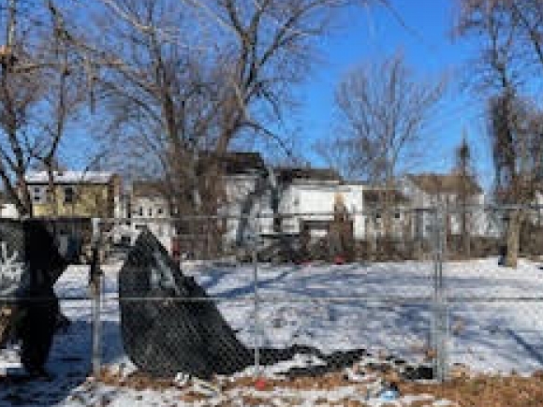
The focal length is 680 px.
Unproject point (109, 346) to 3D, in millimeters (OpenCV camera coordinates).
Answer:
(-2169, 1912, 9018)

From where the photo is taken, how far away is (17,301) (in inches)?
315

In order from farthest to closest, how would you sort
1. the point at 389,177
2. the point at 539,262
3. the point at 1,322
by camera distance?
the point at 389,177
the point at 539,262
the point at 1,322

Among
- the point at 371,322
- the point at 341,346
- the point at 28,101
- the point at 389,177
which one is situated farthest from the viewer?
the point at 389,177

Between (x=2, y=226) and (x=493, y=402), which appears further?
(x=2, y=226)

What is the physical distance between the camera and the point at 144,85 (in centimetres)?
677

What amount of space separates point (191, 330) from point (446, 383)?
2867 millimetres

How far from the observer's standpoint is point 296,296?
47.0 feet

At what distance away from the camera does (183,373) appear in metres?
7.60

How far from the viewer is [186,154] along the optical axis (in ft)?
95.1

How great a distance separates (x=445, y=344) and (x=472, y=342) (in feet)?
7.86

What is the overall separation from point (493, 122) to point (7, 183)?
23.5 m

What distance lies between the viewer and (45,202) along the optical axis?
5800cm

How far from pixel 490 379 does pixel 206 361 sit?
3113mm

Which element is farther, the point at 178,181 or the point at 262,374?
the point at 178,181

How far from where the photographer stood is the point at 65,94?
46.2ft

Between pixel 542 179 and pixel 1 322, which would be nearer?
pixel 1 322

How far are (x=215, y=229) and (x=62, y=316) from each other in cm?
521

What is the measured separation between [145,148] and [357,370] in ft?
85.4

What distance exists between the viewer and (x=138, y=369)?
25.4 feet

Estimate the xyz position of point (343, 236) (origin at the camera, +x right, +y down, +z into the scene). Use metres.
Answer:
(2.09, 0.96, 20.07)

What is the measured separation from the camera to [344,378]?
7.38m

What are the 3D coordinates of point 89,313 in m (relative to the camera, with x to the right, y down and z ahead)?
(-3.16, 1.91, 11.72)
